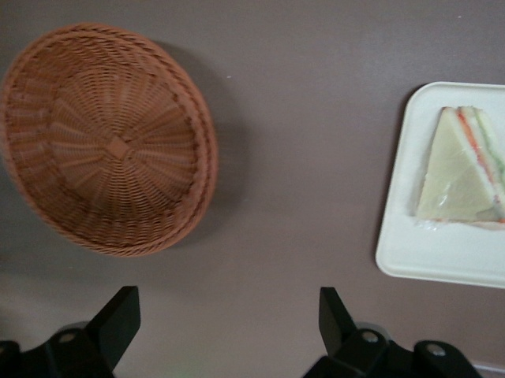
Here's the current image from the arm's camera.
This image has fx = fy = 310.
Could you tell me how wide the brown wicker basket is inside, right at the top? 11 inches
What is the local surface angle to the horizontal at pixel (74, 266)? 0°
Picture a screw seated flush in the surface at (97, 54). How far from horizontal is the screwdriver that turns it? 28°
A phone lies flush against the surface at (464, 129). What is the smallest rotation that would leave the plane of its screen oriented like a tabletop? 2°
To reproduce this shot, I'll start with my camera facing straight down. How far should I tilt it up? 19°
